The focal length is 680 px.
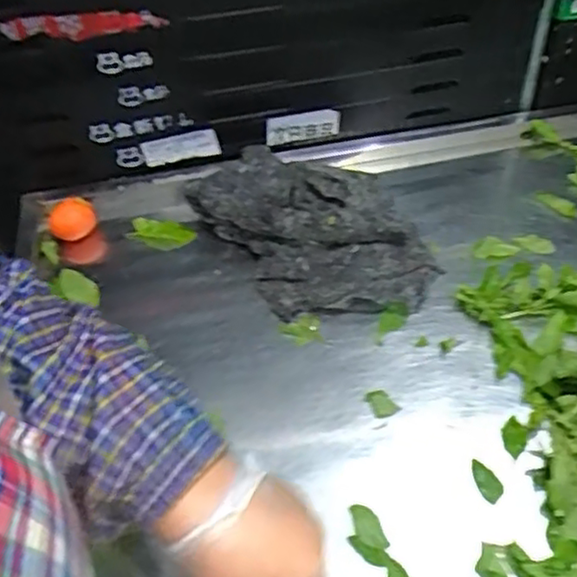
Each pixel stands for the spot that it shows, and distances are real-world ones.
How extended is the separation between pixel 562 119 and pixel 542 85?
44 millimetres

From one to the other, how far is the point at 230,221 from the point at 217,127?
4.35 inches

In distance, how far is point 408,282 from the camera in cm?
60.9

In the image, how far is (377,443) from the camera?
1.773 ft

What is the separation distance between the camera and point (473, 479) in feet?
1.698

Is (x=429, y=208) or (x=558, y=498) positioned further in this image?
(x=429, y=208)

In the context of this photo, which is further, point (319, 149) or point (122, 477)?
point (319, 149)

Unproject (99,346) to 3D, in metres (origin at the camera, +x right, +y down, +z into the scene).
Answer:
(-0.108, 0.033, 0.398)

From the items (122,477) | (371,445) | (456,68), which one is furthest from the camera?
(456,68)

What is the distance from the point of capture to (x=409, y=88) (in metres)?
0.706

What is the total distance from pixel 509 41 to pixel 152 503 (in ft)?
1.885

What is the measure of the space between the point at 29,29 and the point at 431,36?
37.8 centimetres

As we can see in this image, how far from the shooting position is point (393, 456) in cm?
53.4

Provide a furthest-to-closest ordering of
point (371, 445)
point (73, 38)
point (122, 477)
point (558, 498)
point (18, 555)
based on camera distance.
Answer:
1. point (73, 38)
2. point (371, 445)
3. point (558, 498)
4. point (122, 477)
5. point (18, 555)

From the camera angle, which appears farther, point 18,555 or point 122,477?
point 122,477

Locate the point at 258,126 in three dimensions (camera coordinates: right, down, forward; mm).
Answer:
(-31, -170, 711)

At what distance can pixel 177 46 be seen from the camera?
624 millimetres

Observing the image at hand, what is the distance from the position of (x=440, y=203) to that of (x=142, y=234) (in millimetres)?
317

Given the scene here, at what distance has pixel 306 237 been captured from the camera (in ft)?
2.111

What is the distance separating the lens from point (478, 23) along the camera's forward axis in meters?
0.667

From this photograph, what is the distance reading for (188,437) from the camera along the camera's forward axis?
37.7cm

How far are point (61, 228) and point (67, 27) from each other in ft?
0.646

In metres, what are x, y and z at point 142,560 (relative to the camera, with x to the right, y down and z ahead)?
(-0.100, 0.186, 0.489)
